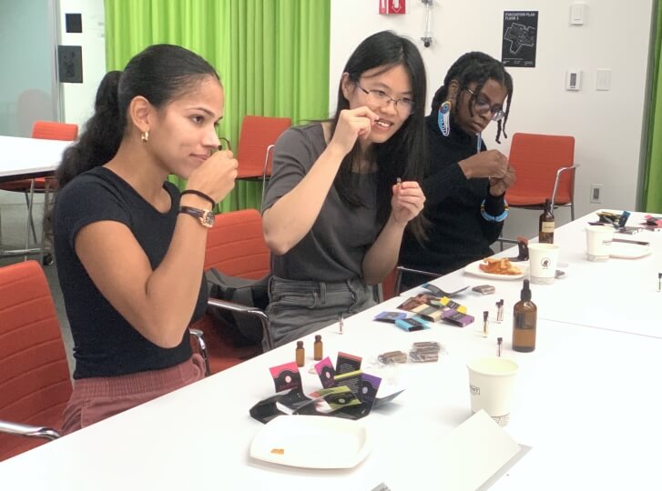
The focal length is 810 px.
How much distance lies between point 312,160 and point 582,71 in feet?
10.7

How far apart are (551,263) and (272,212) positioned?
81cm

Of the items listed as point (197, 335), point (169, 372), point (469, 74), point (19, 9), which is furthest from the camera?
point (19, 9)

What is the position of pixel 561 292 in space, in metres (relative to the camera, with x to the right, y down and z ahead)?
(0.62, 0.13, 2.18)

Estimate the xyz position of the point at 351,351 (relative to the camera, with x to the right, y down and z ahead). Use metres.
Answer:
(0.04, 0.22, 1.68)

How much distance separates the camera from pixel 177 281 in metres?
1.52

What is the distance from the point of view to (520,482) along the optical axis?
45.6 inches

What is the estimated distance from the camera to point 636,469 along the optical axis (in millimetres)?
1211

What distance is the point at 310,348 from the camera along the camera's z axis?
1.69 meters

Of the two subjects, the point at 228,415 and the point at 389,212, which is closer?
the point at 228,415

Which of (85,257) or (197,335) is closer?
(85,257)

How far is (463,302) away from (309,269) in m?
0.44

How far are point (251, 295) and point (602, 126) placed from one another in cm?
338

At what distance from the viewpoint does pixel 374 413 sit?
138 centimetres

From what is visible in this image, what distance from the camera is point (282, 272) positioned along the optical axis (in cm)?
228

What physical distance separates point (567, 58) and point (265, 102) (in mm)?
2298

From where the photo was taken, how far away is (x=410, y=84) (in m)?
2.18

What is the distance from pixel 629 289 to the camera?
2.22 m

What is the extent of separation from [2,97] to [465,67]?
5.89m

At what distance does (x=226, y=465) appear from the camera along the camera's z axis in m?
1.18

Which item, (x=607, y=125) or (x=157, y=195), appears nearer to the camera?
(x=157, y=195)

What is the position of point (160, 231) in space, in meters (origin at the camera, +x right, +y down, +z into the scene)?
(-0.36, -0.03, 1.72)

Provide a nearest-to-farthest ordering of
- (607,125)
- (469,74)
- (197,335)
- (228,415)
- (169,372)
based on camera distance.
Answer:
(228,415) < (169,372) < (197,335) < (469,74) < (607,125)
